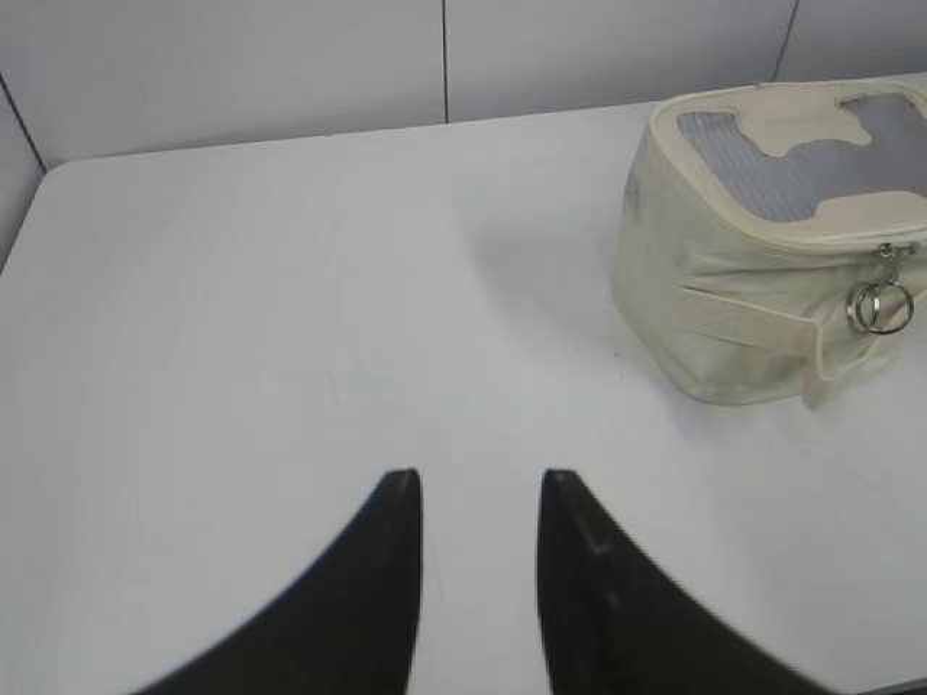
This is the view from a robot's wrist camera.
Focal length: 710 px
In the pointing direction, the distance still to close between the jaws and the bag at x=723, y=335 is 29.9cm.
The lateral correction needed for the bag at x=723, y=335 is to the right.
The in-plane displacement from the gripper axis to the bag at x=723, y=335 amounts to 15.1cm to the right and 8.4cm down.
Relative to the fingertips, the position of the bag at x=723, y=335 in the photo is higher.
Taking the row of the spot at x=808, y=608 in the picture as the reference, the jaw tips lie above it.
